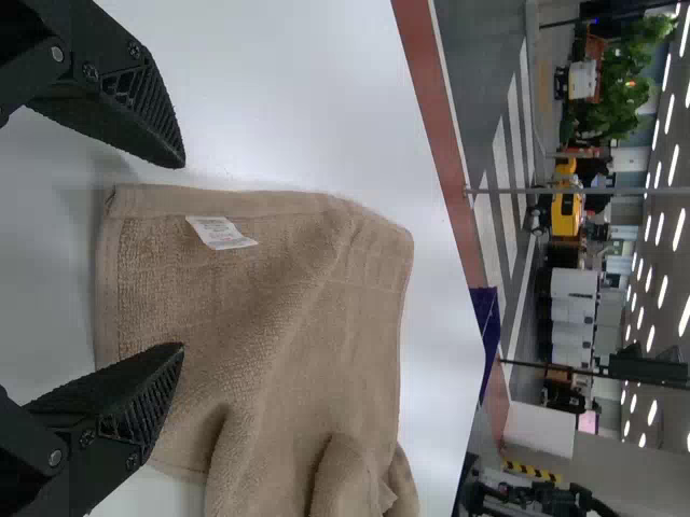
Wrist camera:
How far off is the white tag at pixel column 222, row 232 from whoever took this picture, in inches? The white tag at pixel column 222, row 232 is at a depth of 9.0 in.
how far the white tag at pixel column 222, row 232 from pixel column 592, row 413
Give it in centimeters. A straight line from the white tag at pixel column 222, row 232 to pixel column 592, row 413 would be 1061.3 cm long.
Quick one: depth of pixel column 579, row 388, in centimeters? In this image, the depth of pixel column 579, row 388 is roughly 925.1 cm.
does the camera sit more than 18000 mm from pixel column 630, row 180 Nope
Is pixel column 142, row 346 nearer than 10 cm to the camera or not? Nope
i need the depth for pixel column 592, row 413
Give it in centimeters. The camera sees pixel column 592, row 413 at a depth of 880.6 cm.
